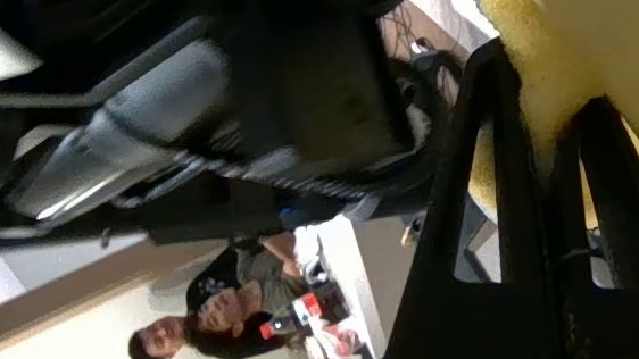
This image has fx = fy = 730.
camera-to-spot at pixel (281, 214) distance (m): 0.5
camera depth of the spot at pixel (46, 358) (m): 4.0
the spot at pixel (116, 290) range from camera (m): 4.0
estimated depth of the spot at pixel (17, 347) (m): 4.0
